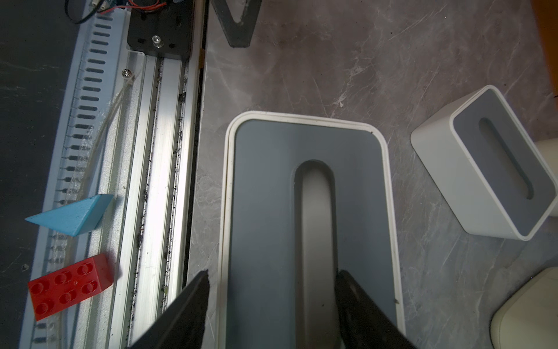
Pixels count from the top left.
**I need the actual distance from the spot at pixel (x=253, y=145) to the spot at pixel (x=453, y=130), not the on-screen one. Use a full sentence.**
A straight line from the spot at pixel (x=253, y=145) to the spot at pixel (x=453, y=130) would be 0.28 metres long.

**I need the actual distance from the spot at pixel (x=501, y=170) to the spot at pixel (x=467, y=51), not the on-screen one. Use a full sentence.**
A straight line from the spot at pixel (x=501, y=170) to the spot at pixel (x=467, y=51) would be 0.26 metres long.

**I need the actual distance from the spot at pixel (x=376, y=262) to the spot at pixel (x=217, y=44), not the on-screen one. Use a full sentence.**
A straight line from the spot at pixel (x=376, y=262) to the spot at pixel (x=217, y=44) would be 0.30 metres long.

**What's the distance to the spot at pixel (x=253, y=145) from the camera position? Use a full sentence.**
Measured from the camera, the spot at pixel (x=253, y=145) is 0.13 metres away.

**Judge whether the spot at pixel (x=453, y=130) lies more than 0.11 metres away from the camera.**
yes

